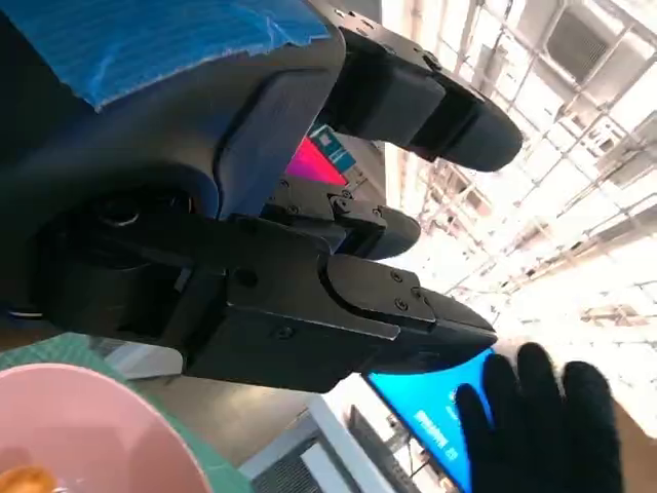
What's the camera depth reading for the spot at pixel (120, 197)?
about 60 millimetres

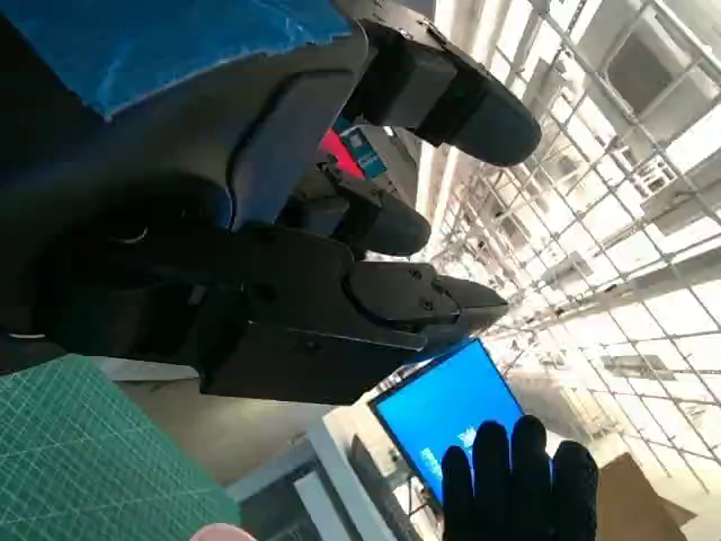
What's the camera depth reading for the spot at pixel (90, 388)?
about 408 millimetres

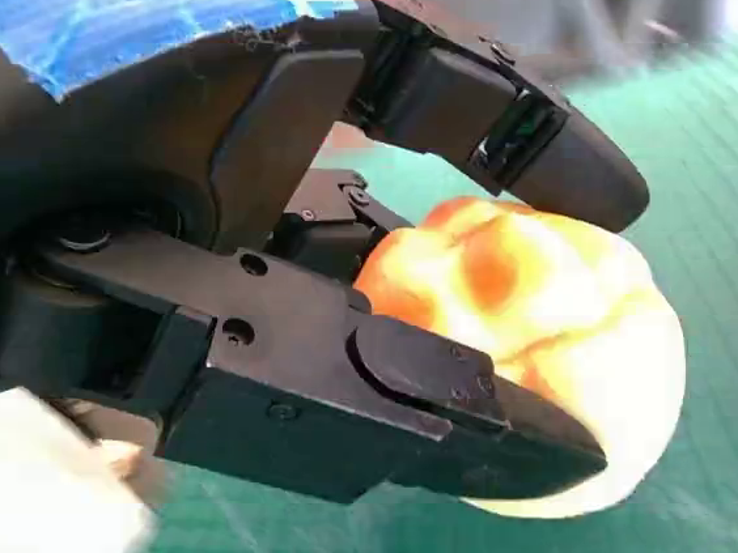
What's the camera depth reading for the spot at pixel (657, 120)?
about 273 millimetres

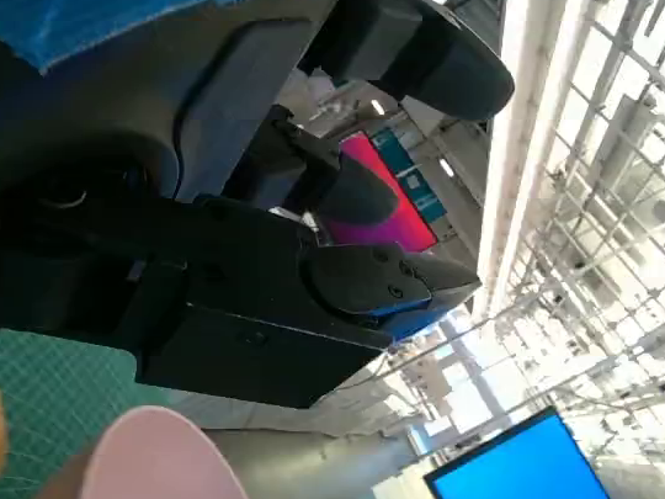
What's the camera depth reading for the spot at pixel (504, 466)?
about 1050 millimetres

